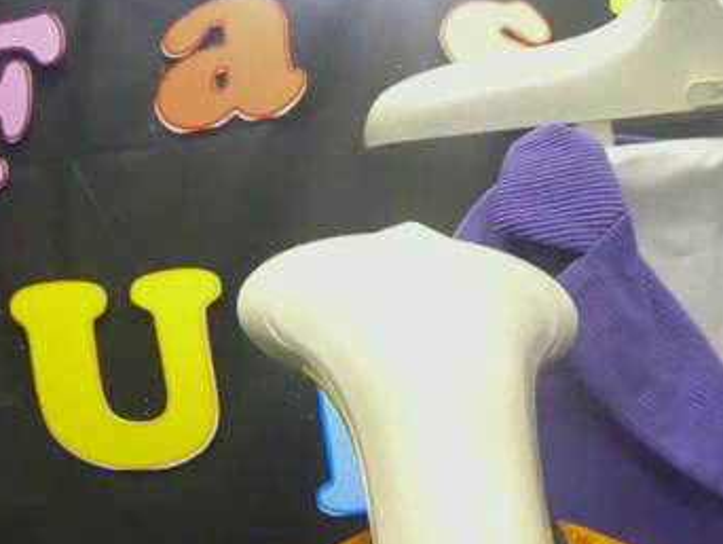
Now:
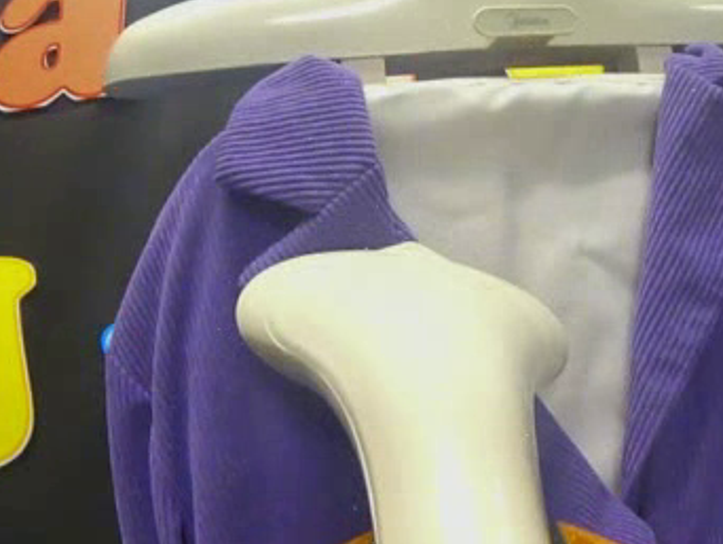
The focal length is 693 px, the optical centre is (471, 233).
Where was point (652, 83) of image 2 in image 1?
out of view
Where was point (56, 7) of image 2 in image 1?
[218, 32]
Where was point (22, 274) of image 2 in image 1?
[207, 284]
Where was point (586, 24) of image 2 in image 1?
out of view
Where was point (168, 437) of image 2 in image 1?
hidden
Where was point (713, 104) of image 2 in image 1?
out of view
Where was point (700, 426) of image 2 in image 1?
out of view
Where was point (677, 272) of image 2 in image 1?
out of view
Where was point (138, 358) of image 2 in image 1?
hidden
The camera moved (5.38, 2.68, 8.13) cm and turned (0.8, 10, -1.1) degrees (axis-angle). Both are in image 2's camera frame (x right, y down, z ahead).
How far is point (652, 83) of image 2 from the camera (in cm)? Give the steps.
Match in image 1: out of view, so can't triangulate
Depth by eye ≈ 31.8 cm
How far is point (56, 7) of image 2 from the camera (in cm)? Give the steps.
Match in image 1: (218, 32)
Lens distortion: too large to triangulate
Depth by eye ≈ 85.9 cm
